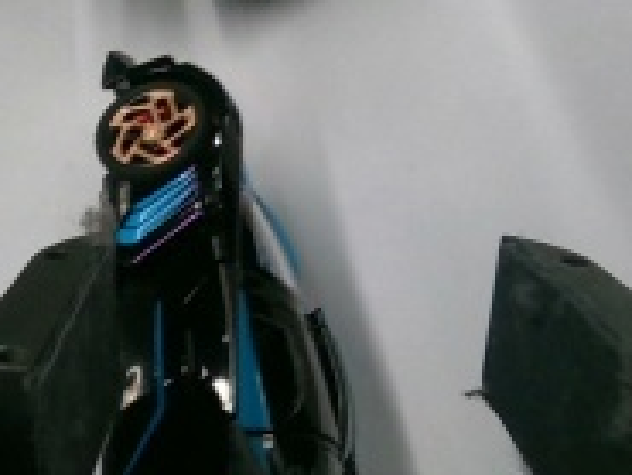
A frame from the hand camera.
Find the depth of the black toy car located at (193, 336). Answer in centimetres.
11.5 cm
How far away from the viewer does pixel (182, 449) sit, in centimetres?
9.7 cm
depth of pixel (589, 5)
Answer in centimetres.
22.4 cm
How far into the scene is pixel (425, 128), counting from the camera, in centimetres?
20.9 cm
